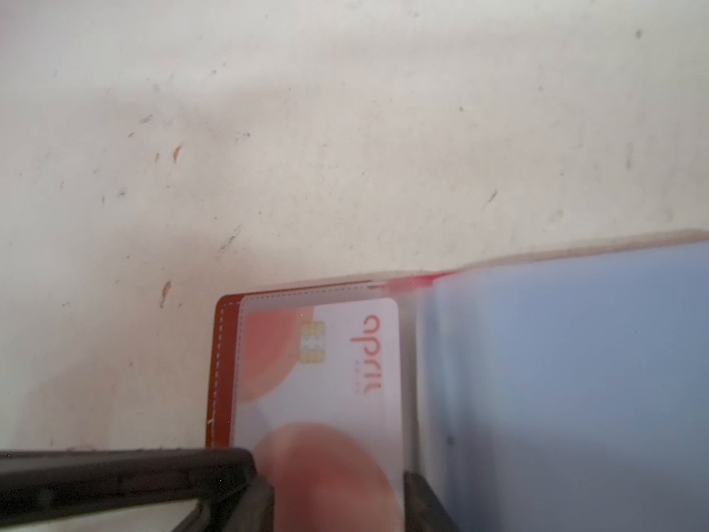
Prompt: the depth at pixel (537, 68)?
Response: 12.3 cm

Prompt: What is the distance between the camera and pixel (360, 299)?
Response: 11.0 cm

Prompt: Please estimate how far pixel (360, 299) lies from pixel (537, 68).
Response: 8.7 cm

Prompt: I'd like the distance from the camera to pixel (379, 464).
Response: 9.6 cm

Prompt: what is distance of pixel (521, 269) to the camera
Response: 10.0 cm

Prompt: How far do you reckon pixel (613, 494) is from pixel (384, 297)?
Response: 6.4 cm

